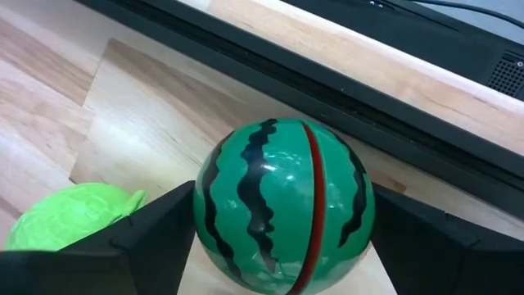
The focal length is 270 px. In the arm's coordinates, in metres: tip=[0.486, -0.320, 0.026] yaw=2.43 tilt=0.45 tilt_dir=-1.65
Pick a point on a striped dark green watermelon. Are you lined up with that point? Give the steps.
Striped dark green watermelon: at (278, 180)
Where the gripper would land: (286, 192)
Error right in the image ≈ 0.004 m
Error up in the image ≈ 0.009 m
Image right, in the arm's axes = (cos(yaw), sin(yaw)) = (cos(2.43), sin(2.43)) = (-0.757, 0.653)
Image up, in the arm's axes = (-sin(yaw), cos(yaw)) = (-0.653, -0.757)
Move = error right · image right + error up · image up = 0.004 · (-0.757, 0.653) + 0.009 · (-0.653, -0.757) = (-0.009, -0.004) m
New position = tip + move = (0.486, -0.320) + (-0.009, -0.004) = (0.477, -0.324) m
Distance to move = √((-0.009)² + (-0.004)²) = 0.010 m
Lined up (within 0.02 m)? 0.010 < 0.02, so yes
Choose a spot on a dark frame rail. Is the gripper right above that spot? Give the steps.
Dark frame rail: at (328, 90)
Where the gripper would land: (286, 192)
Error right in the image ≈ 0.017 m
Error up in the image ≈ 0.042 m
Image right, in the arm's axes = (cos(yaw), sin(yaw)) = (cos(2.43), sin(2.43)) = (-0.757, 0.653)
Image up, in the arm's axes = (-sin(yaw), cos(yaw)) = (-0.653, -0.757)
Move = error right · image right + error up · image up = 0.017 · (-0.757, 0.653) + 0.042 · (-0.653, -0.757) = (-0.040, -0.021) m
New position = tip + move = (0.486, -0.320) + (-0.040, -0.021) = (0.446, -0.341) m
Distance to move = √((-0.040)² + (-0.021)²) = 0.045 m
Lined up (within 0.02 m)? 0.045 ≥ 0.02, so no
